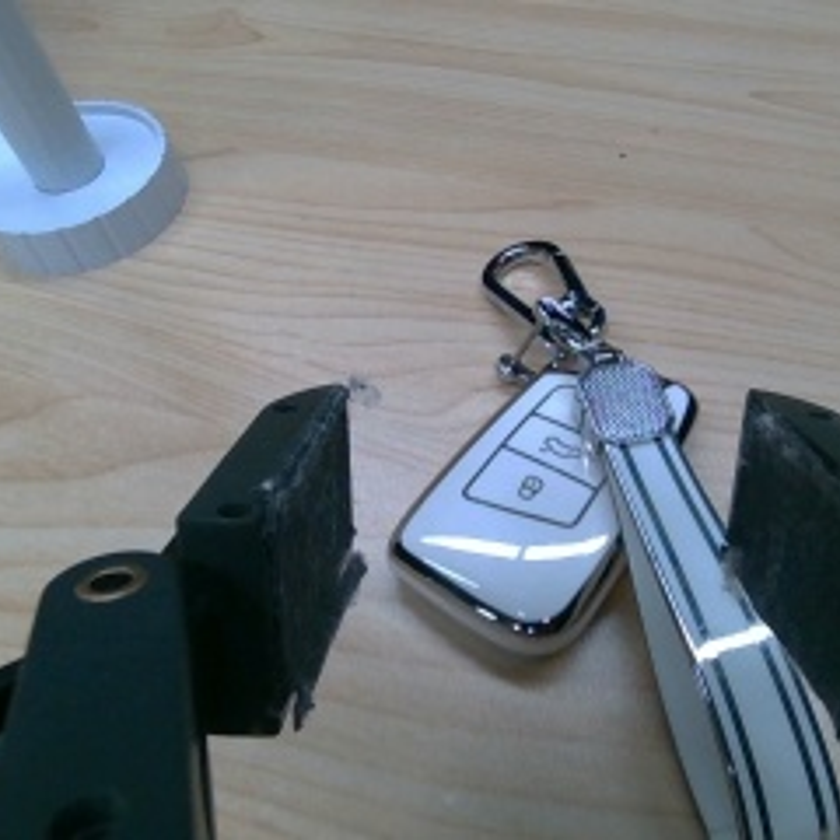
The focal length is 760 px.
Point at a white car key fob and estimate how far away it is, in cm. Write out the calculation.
Location: (505, 533)
Opposite edges: (455, 618), (590, 457)
Size in pixels = sqrt((590 - 455)**2 + (618 - 457)**2) = 210 px
Physical size ~ 4.1 cm
Distance from the camera = focal length * physical size / size in pixels = 760 * 4.1 / 210 = 14.8 cm
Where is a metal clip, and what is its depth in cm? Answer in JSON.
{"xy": [568, 320], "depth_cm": 18.4}
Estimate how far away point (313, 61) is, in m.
0.265
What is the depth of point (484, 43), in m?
0.265
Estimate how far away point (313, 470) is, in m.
0.085
